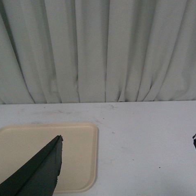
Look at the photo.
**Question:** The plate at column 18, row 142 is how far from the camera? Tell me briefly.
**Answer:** Roughly 0.467 m.

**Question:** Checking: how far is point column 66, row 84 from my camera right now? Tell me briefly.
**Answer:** 0.576 m.

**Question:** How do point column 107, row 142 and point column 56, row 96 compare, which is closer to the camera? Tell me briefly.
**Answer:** Closer: point column 107, row 142

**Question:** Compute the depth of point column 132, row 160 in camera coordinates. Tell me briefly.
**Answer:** About 0.394 m from the camera.

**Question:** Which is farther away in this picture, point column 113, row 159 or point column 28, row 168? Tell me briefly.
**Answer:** Point column 113, row 159, I'd say.

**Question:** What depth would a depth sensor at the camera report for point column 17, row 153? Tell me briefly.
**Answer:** It's 0.431 m away.

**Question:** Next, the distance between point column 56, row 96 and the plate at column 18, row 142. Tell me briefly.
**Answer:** Close to 0.213 m.

